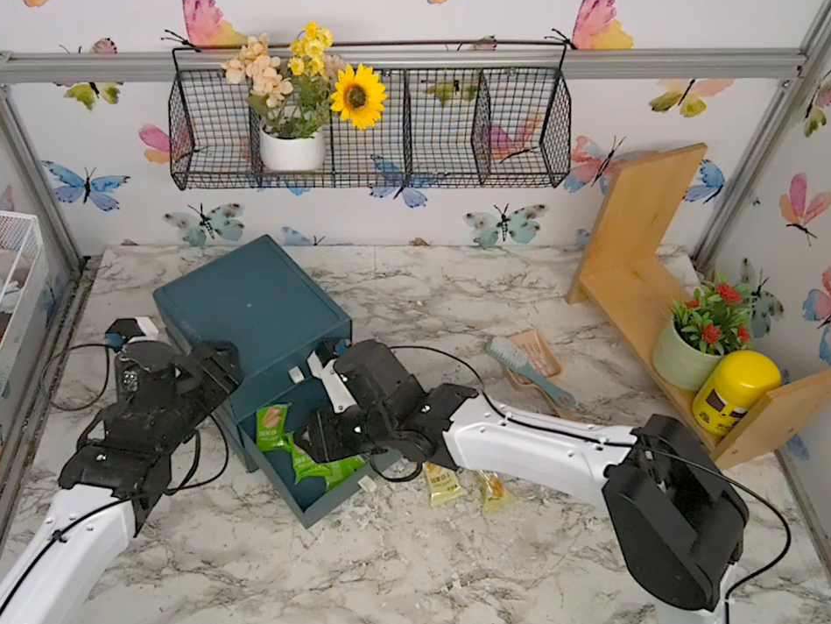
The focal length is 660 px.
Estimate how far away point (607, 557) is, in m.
0.89
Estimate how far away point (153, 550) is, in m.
0.89
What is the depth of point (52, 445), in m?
0.99
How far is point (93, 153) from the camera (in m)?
1.09
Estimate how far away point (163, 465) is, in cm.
61.3
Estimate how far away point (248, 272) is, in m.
0.91
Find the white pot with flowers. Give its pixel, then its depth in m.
(304, 151), 0.942 m
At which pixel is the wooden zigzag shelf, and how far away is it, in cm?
(620, 273), 110.2 cm
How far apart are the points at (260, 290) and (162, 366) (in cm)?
28.3
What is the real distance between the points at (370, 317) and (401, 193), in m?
0.23
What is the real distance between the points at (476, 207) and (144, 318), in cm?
66.8
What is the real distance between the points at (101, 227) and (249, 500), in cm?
60.4
